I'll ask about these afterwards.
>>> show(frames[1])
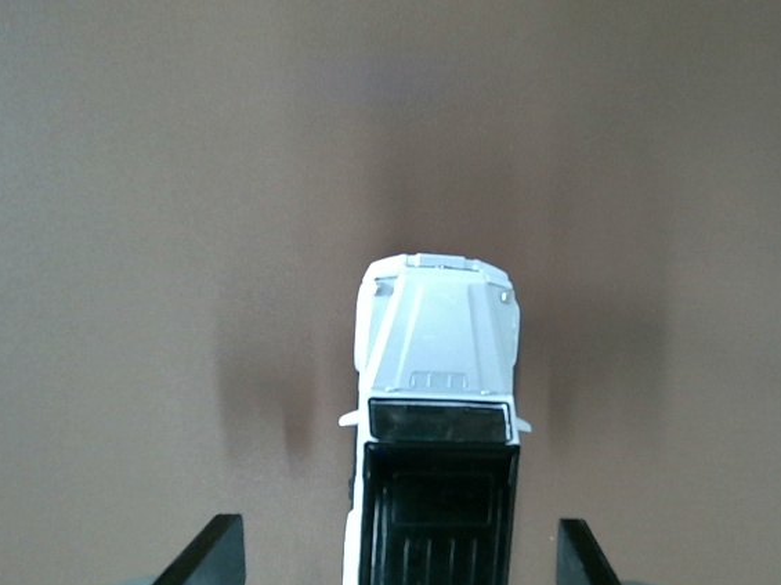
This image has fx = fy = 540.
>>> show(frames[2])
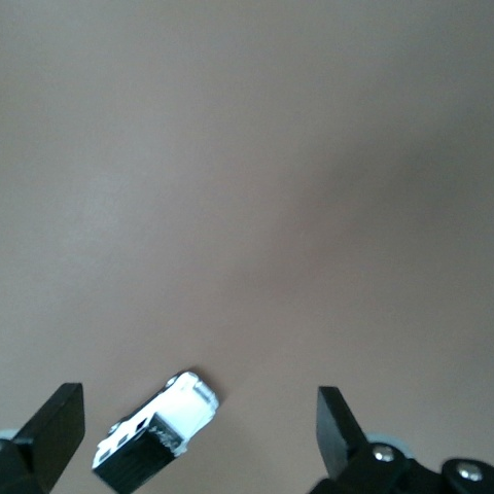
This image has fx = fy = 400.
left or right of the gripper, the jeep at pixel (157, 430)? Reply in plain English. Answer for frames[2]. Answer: Confirmed: left.
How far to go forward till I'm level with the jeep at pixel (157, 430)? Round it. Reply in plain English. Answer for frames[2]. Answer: Something like 7 inches.
